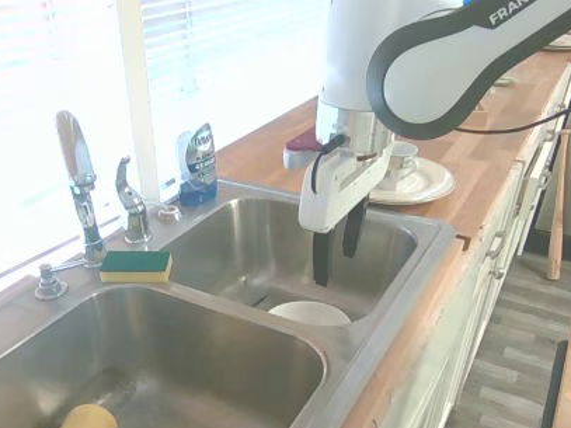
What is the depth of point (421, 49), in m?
0.467
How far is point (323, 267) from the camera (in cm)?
70.4
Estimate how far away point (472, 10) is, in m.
0.448
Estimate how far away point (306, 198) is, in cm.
61.5
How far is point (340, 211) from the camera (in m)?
0.645
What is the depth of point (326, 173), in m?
0.597
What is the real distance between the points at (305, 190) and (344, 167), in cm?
5.0
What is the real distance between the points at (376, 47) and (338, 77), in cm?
4.9
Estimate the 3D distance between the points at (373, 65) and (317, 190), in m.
0.142
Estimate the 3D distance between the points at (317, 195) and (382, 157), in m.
0.169
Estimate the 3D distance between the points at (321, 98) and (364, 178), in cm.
11.6
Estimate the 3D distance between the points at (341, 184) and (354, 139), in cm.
5.1
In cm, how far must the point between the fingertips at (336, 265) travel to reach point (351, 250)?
4.1
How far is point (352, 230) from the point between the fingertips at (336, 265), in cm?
5.5
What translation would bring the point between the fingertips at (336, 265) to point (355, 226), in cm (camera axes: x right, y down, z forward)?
2.7, -5.4, 0.2
